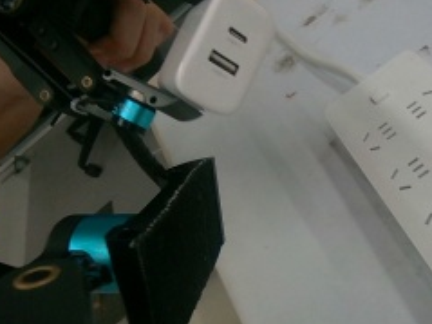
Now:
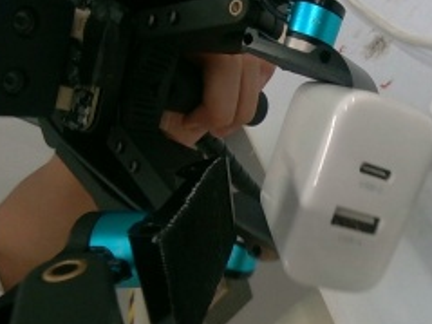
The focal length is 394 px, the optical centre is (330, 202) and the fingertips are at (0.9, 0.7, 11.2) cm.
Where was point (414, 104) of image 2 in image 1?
[312, 112]
